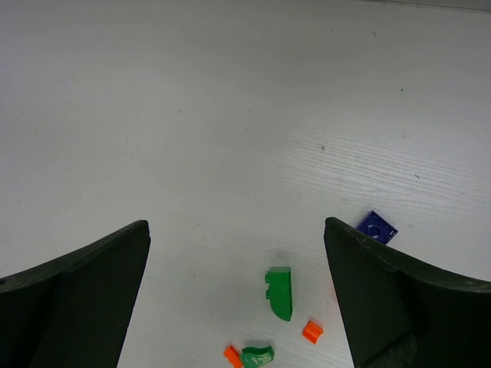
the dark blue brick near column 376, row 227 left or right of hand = right
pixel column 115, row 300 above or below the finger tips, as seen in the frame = below
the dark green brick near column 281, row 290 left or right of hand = right
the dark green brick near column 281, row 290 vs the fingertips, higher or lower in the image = lower
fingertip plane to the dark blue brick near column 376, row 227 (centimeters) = 8.1
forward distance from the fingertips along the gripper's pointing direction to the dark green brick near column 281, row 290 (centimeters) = 3.1
